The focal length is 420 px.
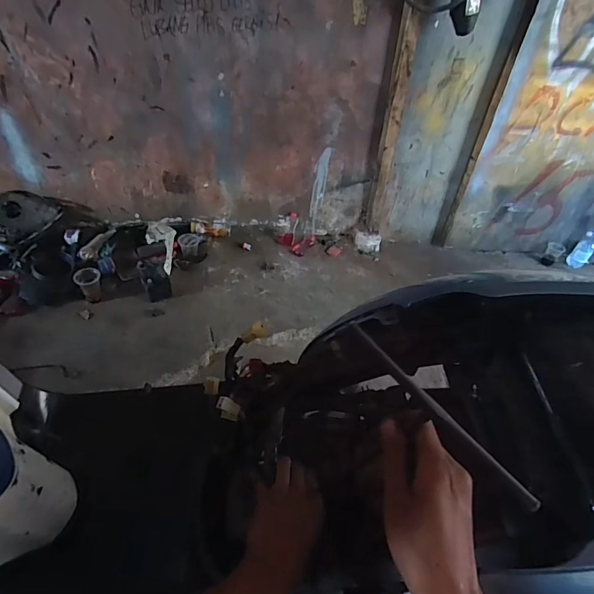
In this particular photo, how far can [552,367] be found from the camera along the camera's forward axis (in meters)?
0.45

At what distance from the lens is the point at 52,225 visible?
57.94 inches

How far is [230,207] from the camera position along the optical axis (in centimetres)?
160.5

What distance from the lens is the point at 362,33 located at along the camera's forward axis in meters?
1.28

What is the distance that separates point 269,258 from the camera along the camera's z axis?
5.167ft

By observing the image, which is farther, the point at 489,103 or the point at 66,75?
the point at 489,103

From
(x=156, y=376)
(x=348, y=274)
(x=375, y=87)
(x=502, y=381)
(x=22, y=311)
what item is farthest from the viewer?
(x=348, y=274)

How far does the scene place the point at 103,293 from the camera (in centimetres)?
130.9

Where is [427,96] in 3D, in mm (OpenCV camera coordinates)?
(454, -697, 1449)

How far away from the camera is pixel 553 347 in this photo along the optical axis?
0.46 m

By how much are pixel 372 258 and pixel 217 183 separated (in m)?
0.69

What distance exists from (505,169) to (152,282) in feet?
4.53

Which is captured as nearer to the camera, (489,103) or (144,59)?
(144,59)

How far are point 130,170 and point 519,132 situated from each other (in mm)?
1403

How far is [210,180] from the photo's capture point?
60.17 inches

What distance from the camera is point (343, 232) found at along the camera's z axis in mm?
1764

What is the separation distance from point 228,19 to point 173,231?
67.6 centimetres

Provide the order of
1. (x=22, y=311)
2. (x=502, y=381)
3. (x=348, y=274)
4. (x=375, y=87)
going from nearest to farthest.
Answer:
(x=502, y=381) → (x=22, y=311) → (x=375, y=87) → (x=348, y=274)

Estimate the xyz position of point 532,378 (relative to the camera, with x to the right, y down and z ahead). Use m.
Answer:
(0.256, 0.089, 0.452)

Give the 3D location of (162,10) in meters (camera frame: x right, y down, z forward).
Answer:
(-0.371, -0.791, 1.148)

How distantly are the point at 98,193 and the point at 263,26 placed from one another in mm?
787

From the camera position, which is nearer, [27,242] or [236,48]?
[236,48]

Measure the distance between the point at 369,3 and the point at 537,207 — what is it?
1068 millimetres
